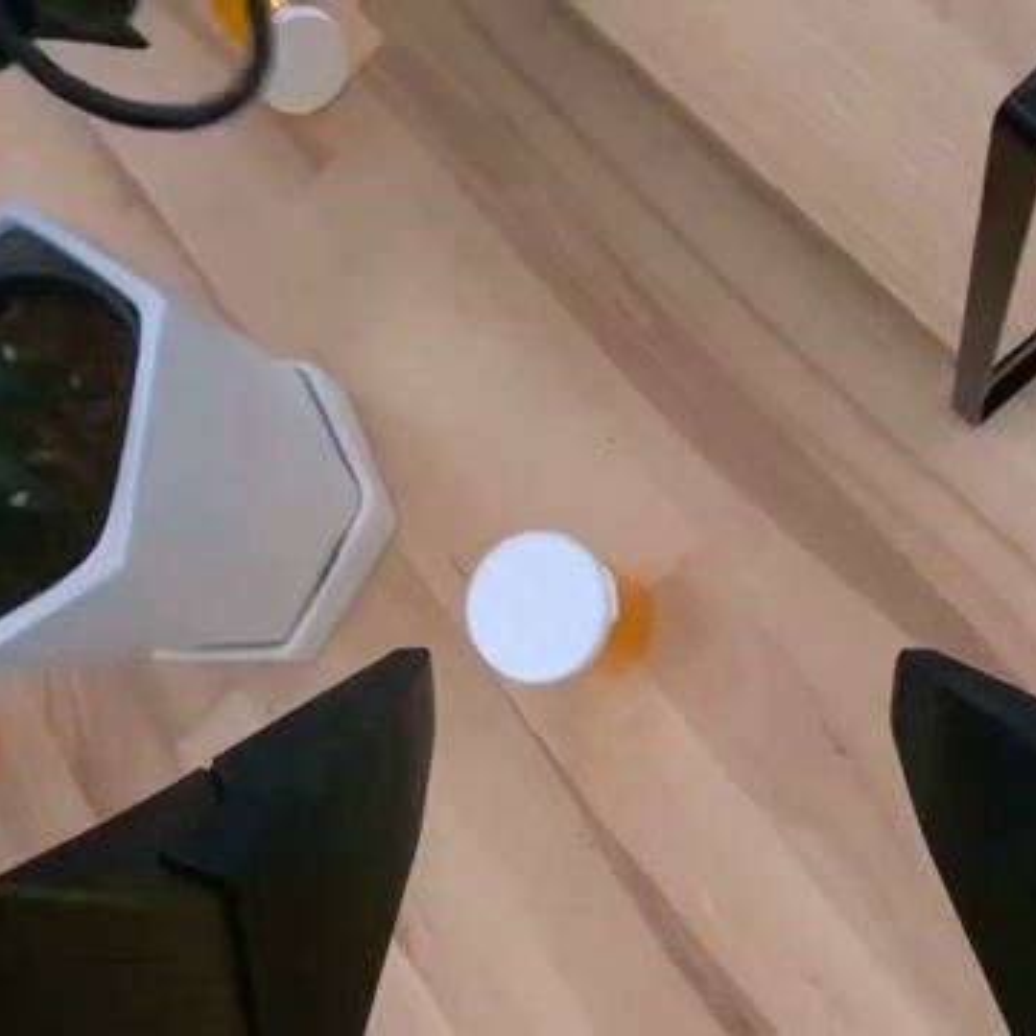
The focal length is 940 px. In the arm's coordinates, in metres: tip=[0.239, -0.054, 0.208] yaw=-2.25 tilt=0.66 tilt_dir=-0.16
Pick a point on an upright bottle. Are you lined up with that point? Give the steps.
Upright bottle: pixel (545, 611)
Spot straight below the gripper: (852, 705)
Error right in the picture ≈ -0.080 m
Error up in the picture ≈ 0.026 m
Picture right, in the arm's axes = (cos(yaw), sin(yaw)) = (cos(-2.25), sin(-2.25)) = (-0.628, -0.778)
Picture up, in the arm's axes = (-sin(yaw), cos(yaw)) = (0.778, -0.628)
Move = error right × picture right + error up × picture up = -0.080 × (-0.628, -0.778) + 0.026 × (0.778, -0.628) = (0.070, 0.046) m
Goal = tip + move = (0.239, -0.054) + (0.070, 0.046) = (0.309, -0.008) m
Distance to move = √(0.070² + 0.046²) = 0.084 m
Lined up (within 0.02 m)? 0.084 ≥ 0.02, so no
